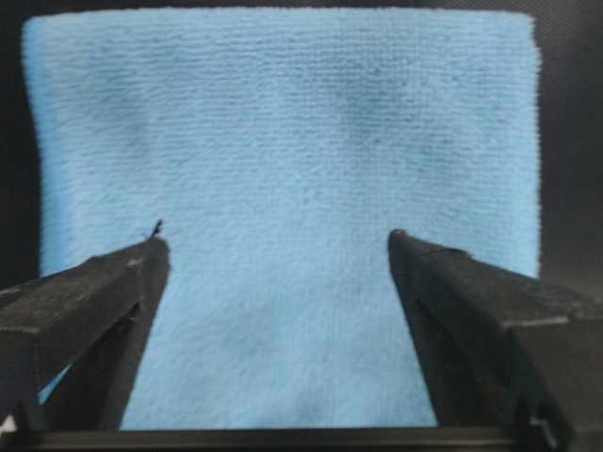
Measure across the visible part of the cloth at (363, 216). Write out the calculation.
Real size ~ 14.6 cm
Edges: (43, 219), (539, 215)
Size in the image = sqrt((539 - 43)**2 + (219 - 215)**2) = 496 px
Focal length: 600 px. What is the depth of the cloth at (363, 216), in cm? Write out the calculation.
Depth = focal length * real size / size in the image = 600 * 14.6 / 496 = 17.7 cm
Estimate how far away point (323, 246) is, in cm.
17.5
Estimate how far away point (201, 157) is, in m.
0.169
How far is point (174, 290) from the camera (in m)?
0.180
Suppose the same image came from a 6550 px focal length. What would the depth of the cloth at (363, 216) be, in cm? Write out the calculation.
Depth = focal length * real size / size in the image = 6550 * 14.6 / 496 = 192.8 cm
